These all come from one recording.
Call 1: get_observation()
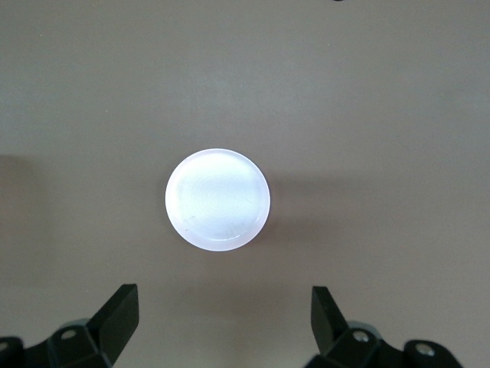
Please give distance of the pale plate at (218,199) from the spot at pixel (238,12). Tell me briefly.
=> I'd say 31.6 cm.
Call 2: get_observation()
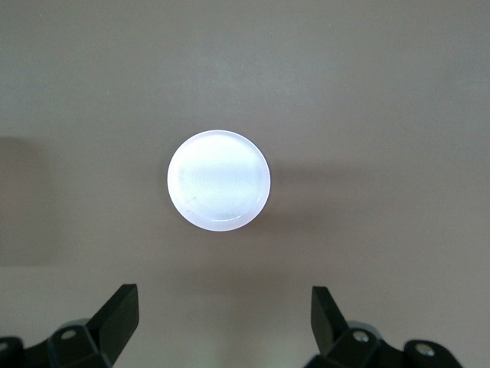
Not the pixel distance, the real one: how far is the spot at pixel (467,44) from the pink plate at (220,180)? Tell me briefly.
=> Estimated: 47.6 cm.
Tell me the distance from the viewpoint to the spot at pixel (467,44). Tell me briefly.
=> It's roughly 48.9 cm from the lens.
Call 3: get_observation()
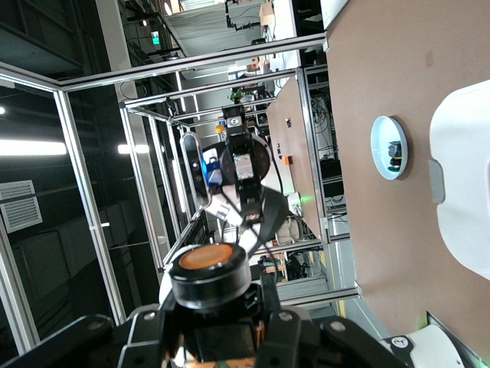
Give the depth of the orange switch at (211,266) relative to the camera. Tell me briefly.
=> Approximately 13.2 cm.
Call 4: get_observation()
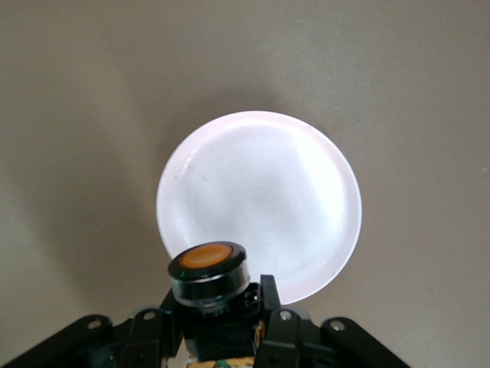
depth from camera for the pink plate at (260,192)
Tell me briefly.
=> I'd estimate 27.6 cm.
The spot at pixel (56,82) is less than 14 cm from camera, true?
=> no
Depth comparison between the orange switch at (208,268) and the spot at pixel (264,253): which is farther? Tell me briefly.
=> It's the spot at pixel (264,253).
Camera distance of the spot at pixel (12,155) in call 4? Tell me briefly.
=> About 30.2 cm.
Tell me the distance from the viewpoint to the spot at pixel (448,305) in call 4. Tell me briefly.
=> Close to 28.2 cm.
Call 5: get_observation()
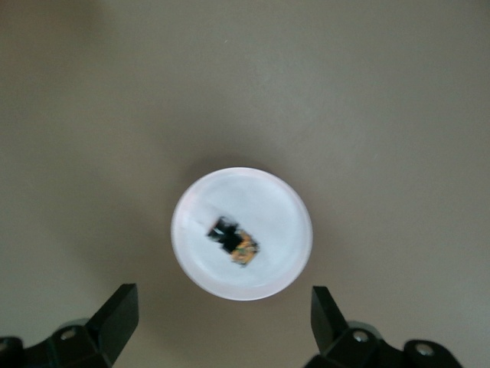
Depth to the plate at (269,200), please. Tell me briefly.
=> Roughly 39.4 cm.
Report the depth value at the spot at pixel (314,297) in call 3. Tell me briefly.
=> I'd estimate 141.5 cm.
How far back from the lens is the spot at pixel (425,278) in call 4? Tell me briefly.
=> The depth is 27.9 cm.
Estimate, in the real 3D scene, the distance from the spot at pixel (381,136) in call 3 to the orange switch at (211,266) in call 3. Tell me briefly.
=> roughly 86.0 cm
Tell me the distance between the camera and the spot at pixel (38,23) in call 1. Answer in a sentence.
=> The camera is 49.8 cm from the spot at pixel (38,23) in call 1.
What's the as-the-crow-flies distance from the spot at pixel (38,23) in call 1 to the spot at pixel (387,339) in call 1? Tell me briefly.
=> Straight line: 85.4 cm.
